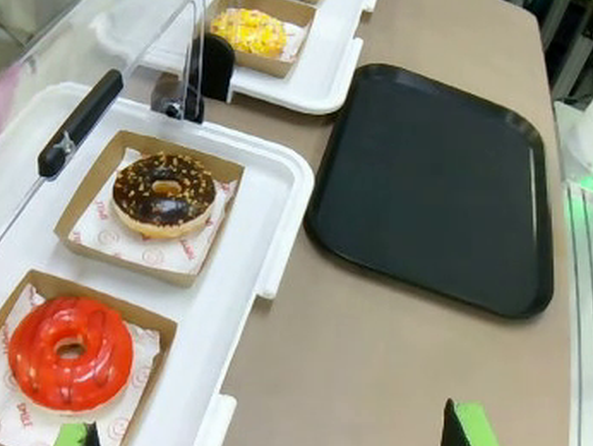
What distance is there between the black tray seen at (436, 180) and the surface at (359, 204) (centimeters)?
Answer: 11.1 cm
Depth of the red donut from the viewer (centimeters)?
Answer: 43.7 cm
